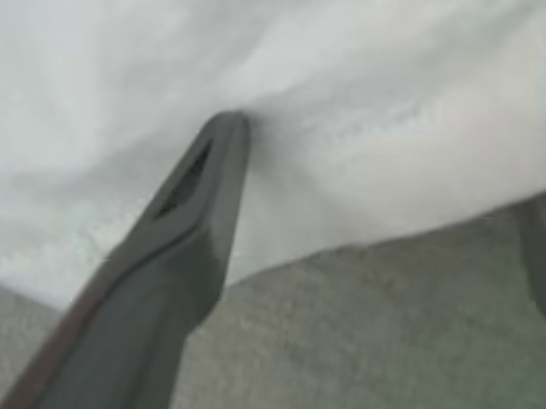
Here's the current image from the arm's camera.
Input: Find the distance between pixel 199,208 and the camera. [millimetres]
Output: 87
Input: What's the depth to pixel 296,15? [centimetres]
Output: 8.9
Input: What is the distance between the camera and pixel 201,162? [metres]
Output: 0.096
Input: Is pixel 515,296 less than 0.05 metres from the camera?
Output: no
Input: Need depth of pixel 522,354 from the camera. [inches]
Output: 3.9
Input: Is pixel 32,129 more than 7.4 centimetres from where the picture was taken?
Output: yes
